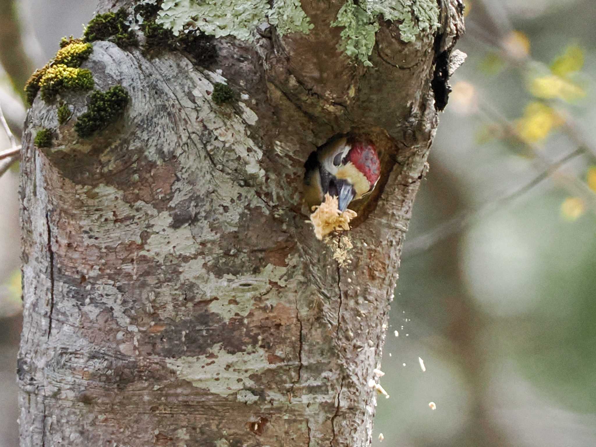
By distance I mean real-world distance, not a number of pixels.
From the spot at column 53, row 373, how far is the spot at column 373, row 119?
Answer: 21.4cm
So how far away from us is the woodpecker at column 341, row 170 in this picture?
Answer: 53.5cm
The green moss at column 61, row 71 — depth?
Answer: 45.7cm
